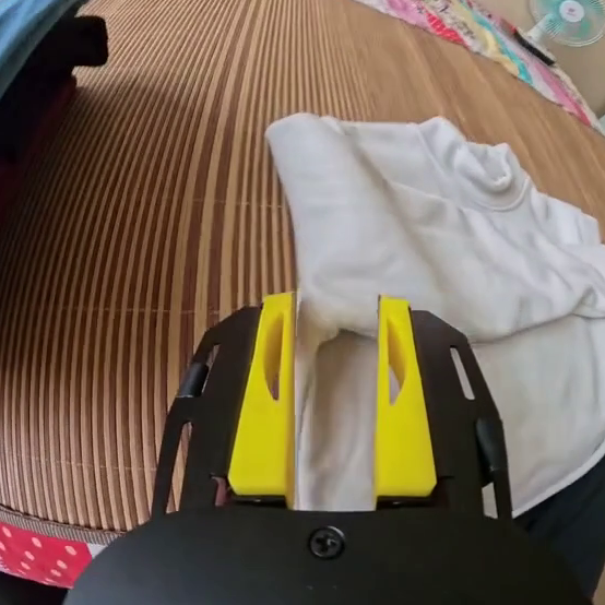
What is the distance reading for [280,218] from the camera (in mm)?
251

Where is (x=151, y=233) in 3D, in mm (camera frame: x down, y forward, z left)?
(-52, 217, 115)

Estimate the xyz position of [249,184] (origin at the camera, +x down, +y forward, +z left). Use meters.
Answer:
(-0.101, 0.254, 0.047)

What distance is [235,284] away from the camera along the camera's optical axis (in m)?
0.222

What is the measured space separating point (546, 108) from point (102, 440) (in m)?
1.115

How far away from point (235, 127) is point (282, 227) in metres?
0.122

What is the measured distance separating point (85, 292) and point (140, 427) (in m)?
0.100

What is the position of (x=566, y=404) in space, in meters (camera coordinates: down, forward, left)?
(0.116, 0.250, -0.291)

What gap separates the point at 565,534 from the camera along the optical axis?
23.8 cm

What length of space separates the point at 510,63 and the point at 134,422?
120.6 cm

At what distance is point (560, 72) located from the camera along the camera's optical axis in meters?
0.882

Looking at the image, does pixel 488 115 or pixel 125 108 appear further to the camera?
pixel 488 115

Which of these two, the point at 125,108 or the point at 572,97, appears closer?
the point at 125,108

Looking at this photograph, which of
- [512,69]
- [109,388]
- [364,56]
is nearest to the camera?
[109,388]

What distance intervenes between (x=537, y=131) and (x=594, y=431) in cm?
62.8

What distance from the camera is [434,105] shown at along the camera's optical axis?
1.290 ft

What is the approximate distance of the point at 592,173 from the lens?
53.4cm

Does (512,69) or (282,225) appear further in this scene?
(512,69)

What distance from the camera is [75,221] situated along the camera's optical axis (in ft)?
0.668

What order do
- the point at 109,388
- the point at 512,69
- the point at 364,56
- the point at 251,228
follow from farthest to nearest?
the point at 512,69 > the point at 364,56 > the point at 251,228 > the point at 109,388

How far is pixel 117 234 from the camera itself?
0.209 metres

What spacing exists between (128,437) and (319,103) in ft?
1.214

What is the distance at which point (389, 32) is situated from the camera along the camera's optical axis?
1.512 feet
